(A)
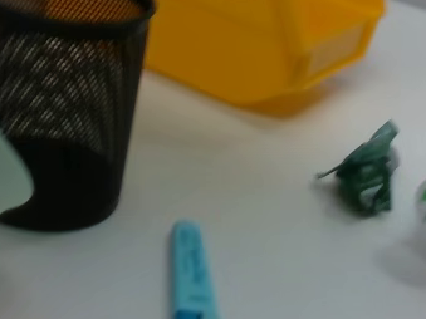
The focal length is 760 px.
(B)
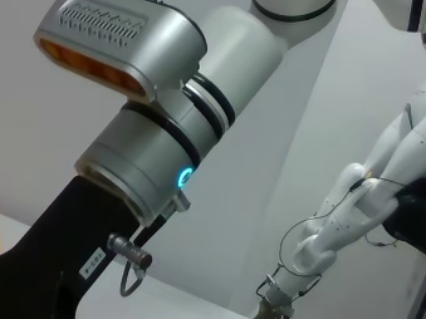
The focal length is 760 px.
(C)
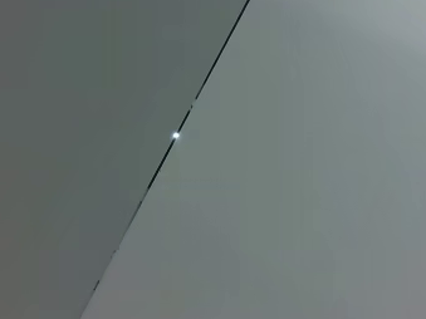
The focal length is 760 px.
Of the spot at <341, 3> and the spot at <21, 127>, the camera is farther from the spot at <341, 3>.
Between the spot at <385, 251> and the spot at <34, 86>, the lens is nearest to the spot at <34, 86>.
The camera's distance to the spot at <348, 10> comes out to 901 mm.
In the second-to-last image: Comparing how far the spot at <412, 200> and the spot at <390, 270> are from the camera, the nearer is the spot at <412, 200>.
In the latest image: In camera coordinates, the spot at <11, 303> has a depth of 693 mm.
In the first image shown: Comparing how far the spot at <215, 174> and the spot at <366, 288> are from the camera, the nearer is the spot at <366, 288>.
